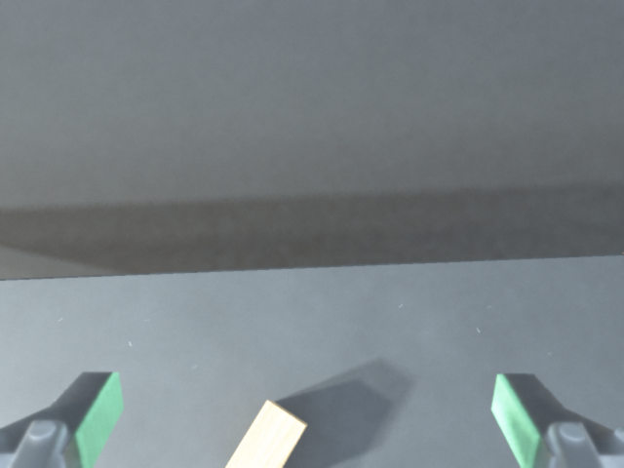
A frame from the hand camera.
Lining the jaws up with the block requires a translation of 24 mm to the left and 130 mm down.
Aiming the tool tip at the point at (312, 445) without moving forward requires 2 mm to the right and 158 mm down.
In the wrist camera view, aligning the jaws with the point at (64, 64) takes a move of 172 mm to the left and 72 mm up.
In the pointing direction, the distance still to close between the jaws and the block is 123 mm.
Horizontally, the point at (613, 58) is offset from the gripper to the right.
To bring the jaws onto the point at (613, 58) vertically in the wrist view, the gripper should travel 76 mm up.
